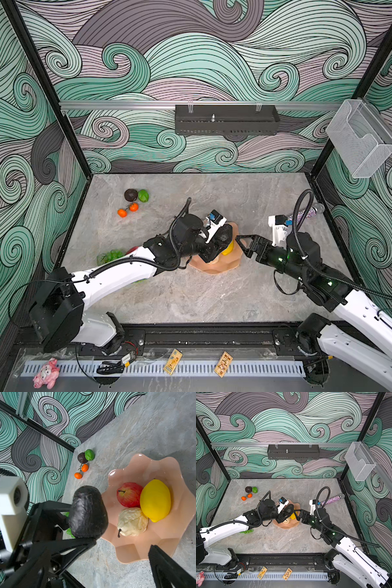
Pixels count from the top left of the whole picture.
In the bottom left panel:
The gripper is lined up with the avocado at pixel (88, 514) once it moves 11 millimeters left and 1 millimeter up.
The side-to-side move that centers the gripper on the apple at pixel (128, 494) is 76 millimeters right.
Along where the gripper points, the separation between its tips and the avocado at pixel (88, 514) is 45 millimeters.
